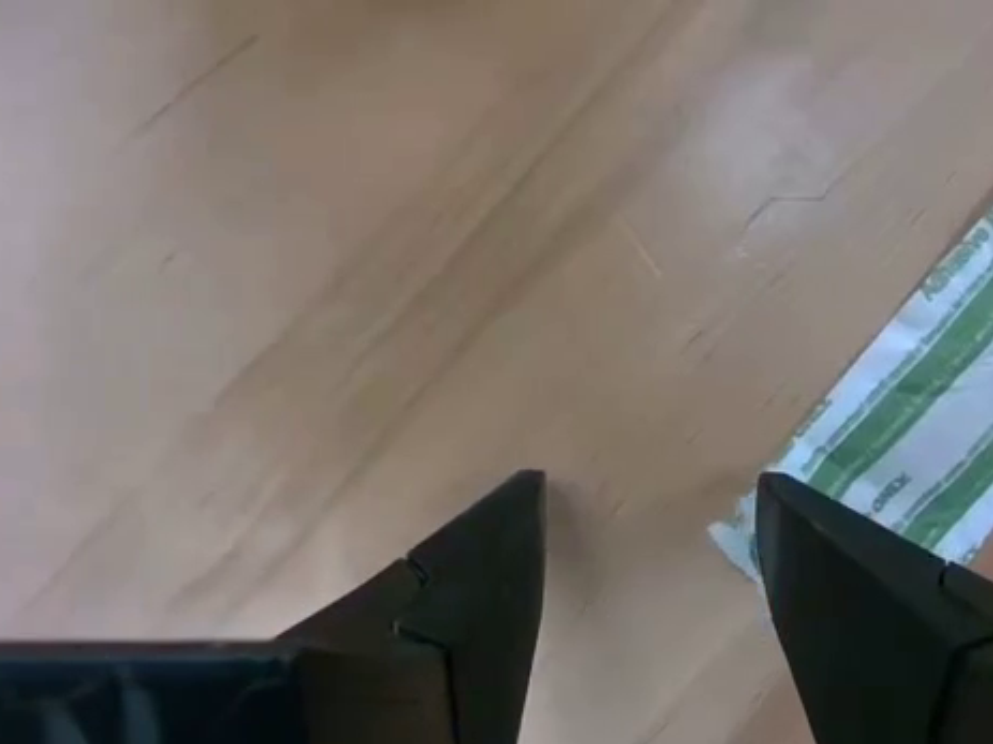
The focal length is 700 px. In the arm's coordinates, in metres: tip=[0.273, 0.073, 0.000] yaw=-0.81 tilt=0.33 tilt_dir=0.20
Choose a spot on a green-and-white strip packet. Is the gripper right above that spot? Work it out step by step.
Green-and-white strip packet: pixel (983, 350)
Going straight down, the gripper lands at: (653, 511)
Offset right in the image: about 0.055 m
Offset up in the image: about 0.025 m
Image right, in the arm's axes = (cos(yaw), sin(yaw)) = (cos(-0.81), sin(-0.81)) = (0.689, -0.724)
Image up, in the arm's axes = (-sin(yaw), cos(yaw)) = (0.724, 0.689)
Move = offset right * image right + offset up * image up = 0.055 * (0.689, -0.724) + 0.025 * (0.724, 0.689) = (0.056, -0.023) m
Target = tip + move = (0.273, 0.073) + (0.056, -0.023) = (0.329, 0.050) m
Length of the move = sqrt(0.056^2 + (-0.023)^2) = 0.061 m
Lined up (within 0.02 m)? 0.061 >= 0.02, so no
